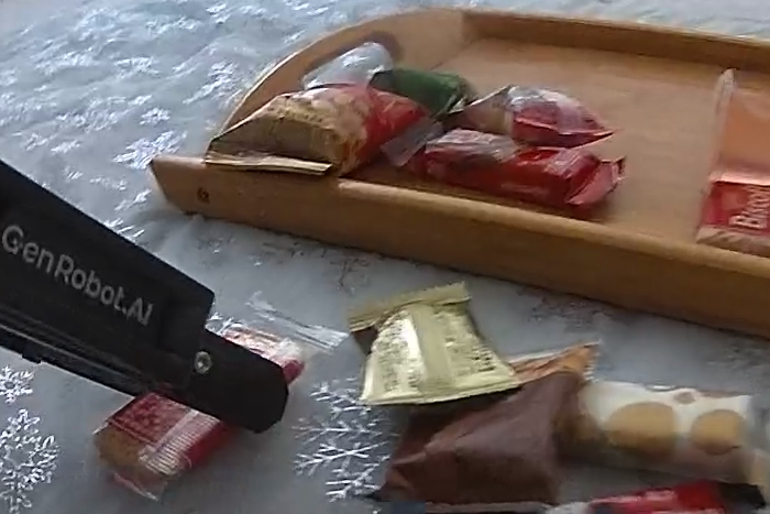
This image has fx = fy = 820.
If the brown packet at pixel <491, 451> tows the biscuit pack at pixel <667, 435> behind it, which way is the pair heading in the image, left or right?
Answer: Left.
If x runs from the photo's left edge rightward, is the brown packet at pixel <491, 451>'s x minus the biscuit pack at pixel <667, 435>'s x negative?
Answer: Yes.
